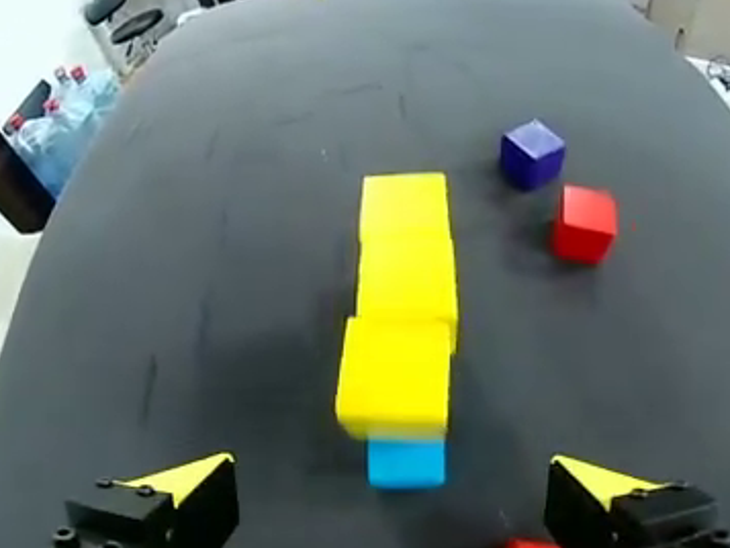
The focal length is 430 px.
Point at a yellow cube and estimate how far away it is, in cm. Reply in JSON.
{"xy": [395, 373], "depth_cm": 11.9}
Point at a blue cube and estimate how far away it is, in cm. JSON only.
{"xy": [530, 148], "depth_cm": 24.3}
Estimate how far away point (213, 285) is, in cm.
25.5
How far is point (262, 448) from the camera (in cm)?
20.1
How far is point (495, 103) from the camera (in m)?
0.317
